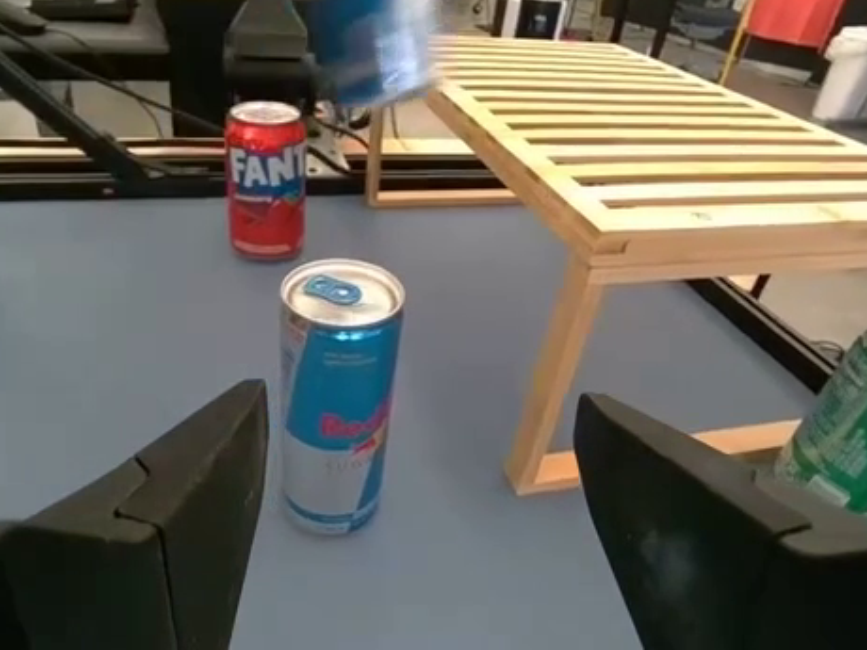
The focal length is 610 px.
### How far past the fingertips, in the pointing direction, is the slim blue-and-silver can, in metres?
0.133 m.

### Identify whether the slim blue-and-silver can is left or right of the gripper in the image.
Left.

